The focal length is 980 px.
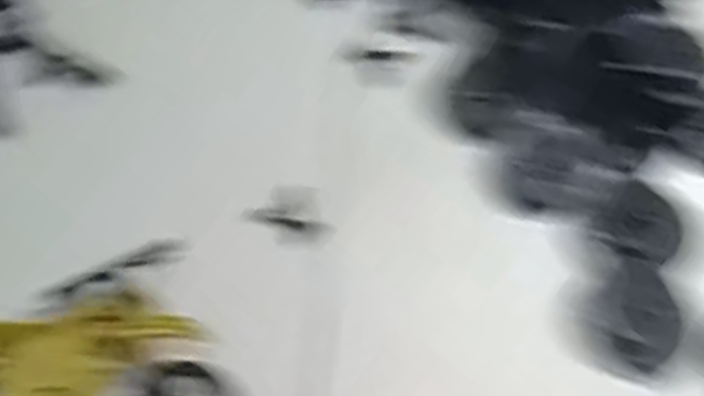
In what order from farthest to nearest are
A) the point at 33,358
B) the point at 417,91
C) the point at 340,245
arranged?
the point at 417,91
the point at 340,245
the point at 33,358

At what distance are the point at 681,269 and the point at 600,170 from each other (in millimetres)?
52

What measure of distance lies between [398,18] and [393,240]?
0.353 ft

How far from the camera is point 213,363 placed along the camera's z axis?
1.132ft

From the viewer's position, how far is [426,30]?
449 millimetres

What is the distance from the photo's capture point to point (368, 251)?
399 mm

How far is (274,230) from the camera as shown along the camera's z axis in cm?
39.0

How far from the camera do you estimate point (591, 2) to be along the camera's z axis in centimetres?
46.6

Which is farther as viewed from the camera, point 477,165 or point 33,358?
point 477,165

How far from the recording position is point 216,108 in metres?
0.42

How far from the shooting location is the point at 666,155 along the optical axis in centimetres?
44.1

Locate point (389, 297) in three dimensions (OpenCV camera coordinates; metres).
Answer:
(0.015, 0.040, 0.391)

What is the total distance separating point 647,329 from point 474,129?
4.29 inches

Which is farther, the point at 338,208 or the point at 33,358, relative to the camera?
the point at 338,208

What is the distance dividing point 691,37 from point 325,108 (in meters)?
0.17

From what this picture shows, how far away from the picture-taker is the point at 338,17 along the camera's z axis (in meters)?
0.45

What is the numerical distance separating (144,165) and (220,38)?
7.0cm

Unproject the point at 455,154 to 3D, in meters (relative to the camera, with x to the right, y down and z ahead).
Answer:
(0.043, -0.018, 0.426)

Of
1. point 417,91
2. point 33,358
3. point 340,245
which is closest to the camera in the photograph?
point 33,358

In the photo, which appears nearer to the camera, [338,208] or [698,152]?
[338,208]

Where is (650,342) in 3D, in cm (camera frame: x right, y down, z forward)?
(11.5, 5.6, 39.2)

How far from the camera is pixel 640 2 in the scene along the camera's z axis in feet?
1.56

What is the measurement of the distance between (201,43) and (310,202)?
0.09 meters
